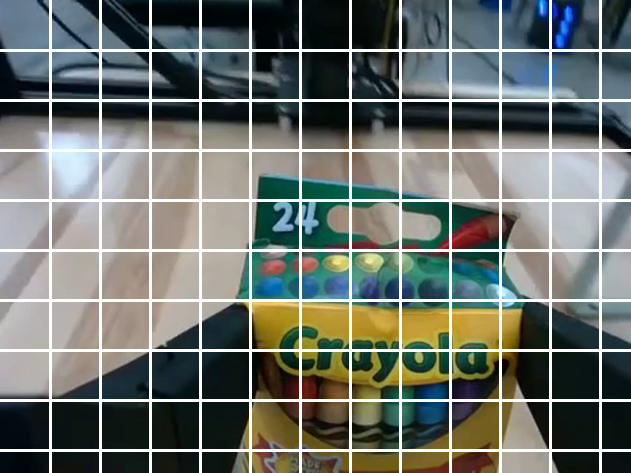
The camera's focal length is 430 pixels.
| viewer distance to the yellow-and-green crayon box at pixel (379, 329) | 90 mm |
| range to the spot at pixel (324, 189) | 106 mm |
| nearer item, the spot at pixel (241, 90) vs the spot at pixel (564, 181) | the spot at pixel (564, 181) |
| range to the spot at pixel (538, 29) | 4363 mm |
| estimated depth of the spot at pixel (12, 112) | 501 mm |
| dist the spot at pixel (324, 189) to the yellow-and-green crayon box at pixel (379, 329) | 37 mm |
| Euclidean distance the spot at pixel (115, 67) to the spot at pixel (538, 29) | 4999 mm |
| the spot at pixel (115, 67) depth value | 609 mm |
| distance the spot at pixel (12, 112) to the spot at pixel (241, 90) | 254 mm |
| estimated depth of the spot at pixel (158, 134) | 485 mm |
